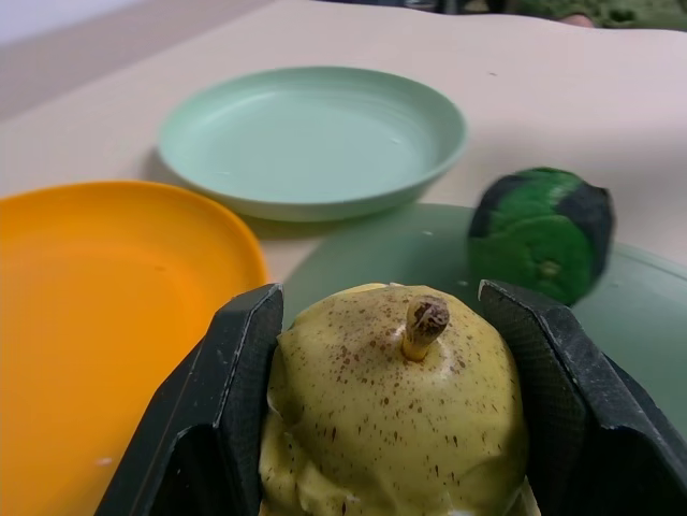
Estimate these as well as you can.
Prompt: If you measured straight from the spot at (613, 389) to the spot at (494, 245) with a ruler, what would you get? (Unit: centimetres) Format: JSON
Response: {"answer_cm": 9.4}

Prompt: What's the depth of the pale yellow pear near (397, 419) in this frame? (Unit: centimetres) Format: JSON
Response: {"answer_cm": 6.5}

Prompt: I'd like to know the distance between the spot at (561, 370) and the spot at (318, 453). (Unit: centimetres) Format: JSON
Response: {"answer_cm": 4.1}

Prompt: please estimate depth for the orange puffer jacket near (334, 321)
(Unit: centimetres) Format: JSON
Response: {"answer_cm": null}

